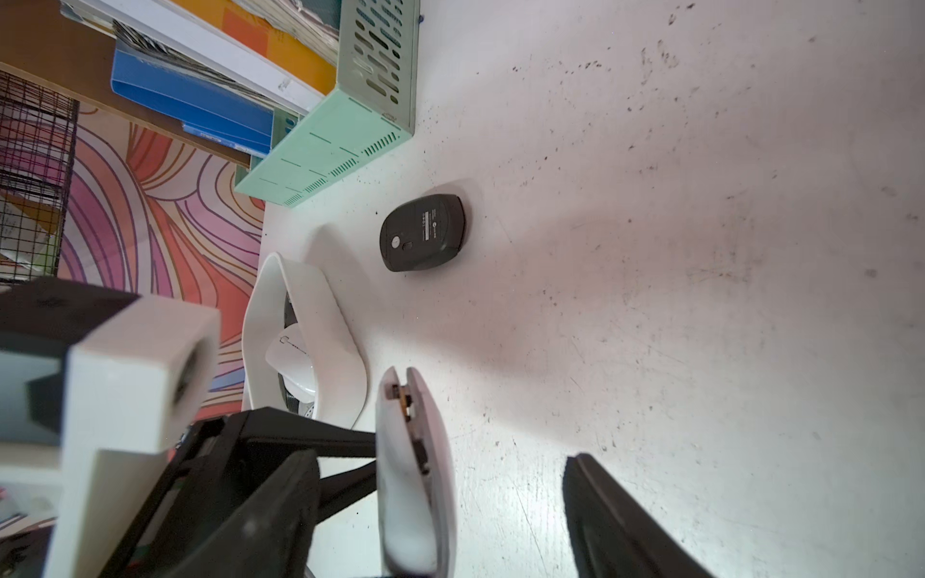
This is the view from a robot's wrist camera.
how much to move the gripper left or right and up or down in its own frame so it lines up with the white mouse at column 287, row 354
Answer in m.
0.175 meters to the left, then 0.129 meters down.

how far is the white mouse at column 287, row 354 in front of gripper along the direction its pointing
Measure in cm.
22.1 centimeters.

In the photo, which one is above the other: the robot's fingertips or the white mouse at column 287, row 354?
The white mouse at column 287, row 354.

